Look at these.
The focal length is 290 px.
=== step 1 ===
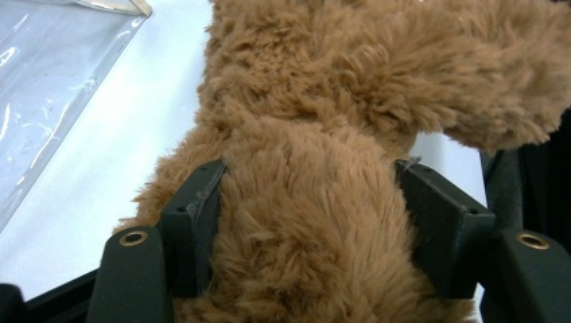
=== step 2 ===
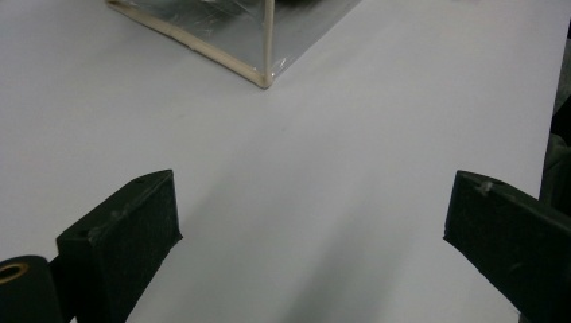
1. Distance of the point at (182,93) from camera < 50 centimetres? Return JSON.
{"estimate": true}
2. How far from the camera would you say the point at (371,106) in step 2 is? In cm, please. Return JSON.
{"estimate_cm": 24.5}
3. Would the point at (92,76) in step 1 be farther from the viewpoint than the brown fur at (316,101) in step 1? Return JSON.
{"estimate": true}
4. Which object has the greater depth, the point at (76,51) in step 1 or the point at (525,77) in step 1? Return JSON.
{"estimate": "point at (76,51) in step 1"}
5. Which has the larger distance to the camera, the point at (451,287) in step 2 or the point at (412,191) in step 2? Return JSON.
{"estimate": "point at (412,191) in step 2"}
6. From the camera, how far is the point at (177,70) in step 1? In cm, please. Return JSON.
{"estimate_cm": 24.3}
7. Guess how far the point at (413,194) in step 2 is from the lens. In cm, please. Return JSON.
{"estimate_cm": 20.4}
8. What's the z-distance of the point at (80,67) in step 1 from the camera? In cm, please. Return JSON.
{"estimate_cm": 24.4}
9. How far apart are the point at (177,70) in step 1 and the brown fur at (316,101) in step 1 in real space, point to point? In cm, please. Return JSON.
{"estimate_cm": 17.9}
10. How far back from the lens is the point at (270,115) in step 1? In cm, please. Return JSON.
{"estimate_cm": 11.0}
